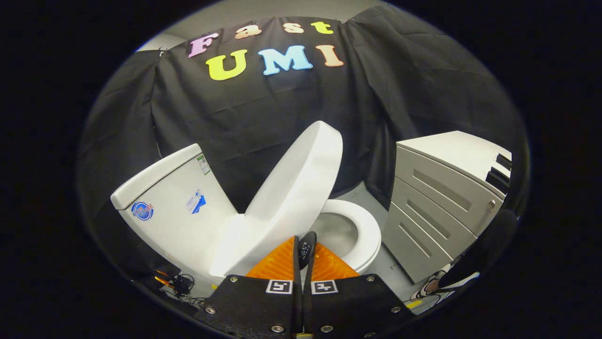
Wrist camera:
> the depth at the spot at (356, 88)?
0.906 m
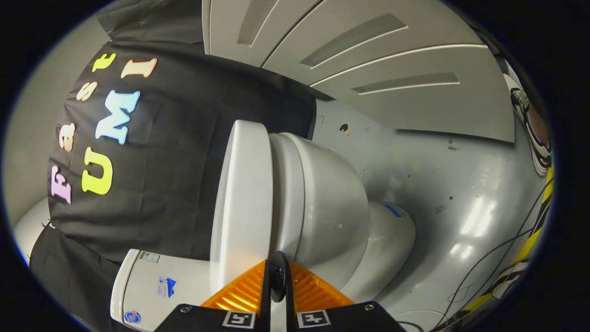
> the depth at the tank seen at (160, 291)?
0.241 m
